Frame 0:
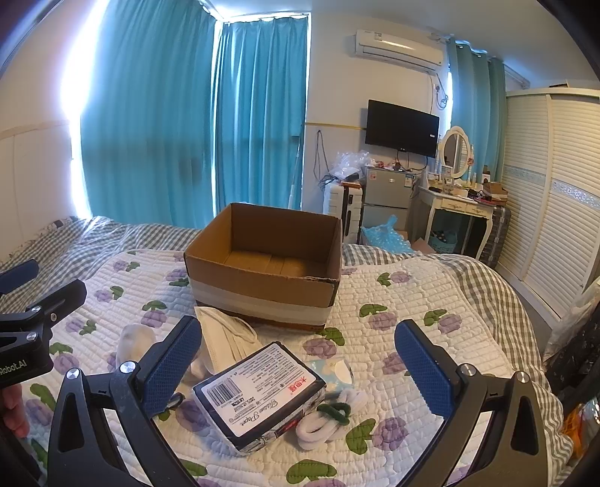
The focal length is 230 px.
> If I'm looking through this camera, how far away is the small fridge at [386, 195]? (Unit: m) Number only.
1.72
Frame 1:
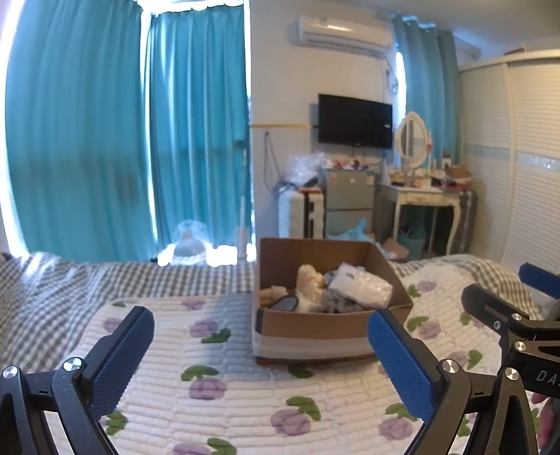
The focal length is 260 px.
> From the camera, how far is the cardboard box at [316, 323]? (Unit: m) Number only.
0.29
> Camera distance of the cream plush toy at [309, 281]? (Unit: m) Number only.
0.42
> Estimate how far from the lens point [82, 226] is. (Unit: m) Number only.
1.09
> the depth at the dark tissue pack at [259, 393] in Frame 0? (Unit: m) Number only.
0.19
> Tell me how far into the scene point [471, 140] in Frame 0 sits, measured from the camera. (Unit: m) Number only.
1.62
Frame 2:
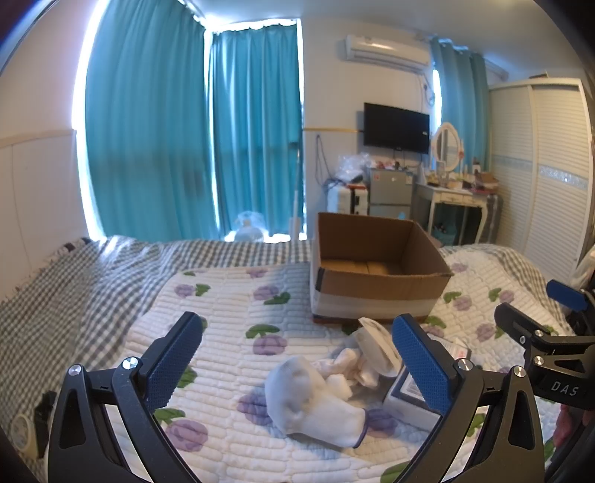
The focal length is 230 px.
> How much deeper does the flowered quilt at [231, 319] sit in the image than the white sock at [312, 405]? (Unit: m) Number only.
0.17
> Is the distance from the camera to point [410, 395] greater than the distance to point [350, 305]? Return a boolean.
False
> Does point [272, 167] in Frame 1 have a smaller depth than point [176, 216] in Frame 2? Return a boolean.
False
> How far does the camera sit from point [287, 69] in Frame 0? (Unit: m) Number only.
1.71
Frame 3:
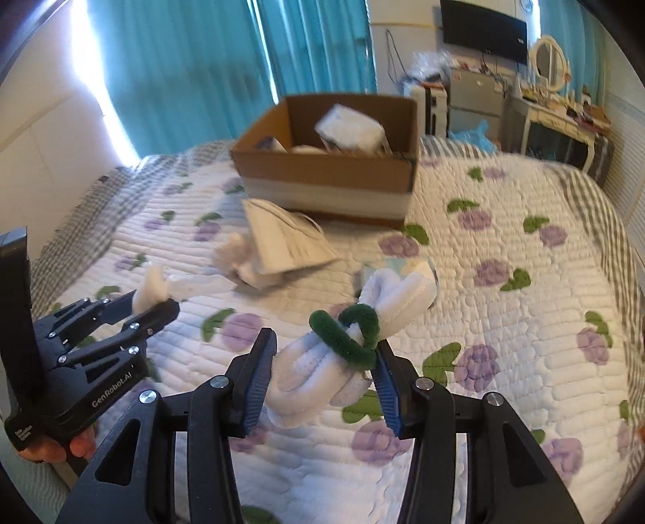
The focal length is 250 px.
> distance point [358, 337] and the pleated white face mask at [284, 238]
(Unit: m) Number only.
0.16
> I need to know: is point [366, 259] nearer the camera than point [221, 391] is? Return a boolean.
False
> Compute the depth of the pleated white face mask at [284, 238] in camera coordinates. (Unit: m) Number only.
0.25
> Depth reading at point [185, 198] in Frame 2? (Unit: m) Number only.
1.59
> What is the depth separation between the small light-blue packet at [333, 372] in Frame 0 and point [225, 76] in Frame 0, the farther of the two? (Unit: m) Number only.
1.47
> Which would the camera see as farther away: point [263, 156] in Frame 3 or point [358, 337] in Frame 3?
point [263, 156] in Frame 3
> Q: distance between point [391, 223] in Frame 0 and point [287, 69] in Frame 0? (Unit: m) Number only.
1.75
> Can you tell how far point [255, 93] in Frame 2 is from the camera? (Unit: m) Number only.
1.82
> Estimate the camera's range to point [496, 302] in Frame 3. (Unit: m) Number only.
0.20
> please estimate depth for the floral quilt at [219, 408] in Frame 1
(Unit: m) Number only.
0.26
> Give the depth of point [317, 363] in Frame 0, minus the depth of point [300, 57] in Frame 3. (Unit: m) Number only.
-1.24
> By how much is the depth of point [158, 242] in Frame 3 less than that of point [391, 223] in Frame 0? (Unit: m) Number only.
1.14
